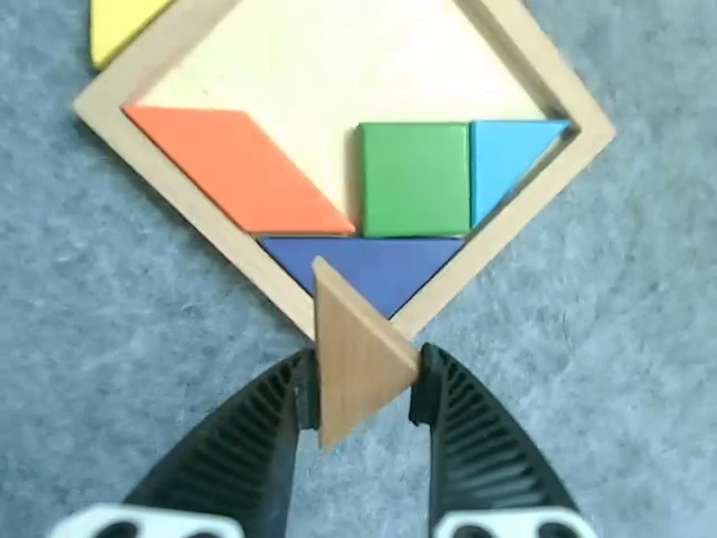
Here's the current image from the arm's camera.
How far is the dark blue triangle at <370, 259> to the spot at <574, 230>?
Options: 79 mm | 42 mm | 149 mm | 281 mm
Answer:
79 mm
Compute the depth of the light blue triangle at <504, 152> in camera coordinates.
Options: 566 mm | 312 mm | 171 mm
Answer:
171 mm
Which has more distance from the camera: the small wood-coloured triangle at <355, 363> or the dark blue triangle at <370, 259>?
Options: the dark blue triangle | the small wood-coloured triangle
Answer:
the dark blue triangle
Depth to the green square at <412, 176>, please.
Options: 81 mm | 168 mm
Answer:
168 mm
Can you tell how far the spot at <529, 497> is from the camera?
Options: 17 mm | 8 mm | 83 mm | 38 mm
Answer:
83 mm
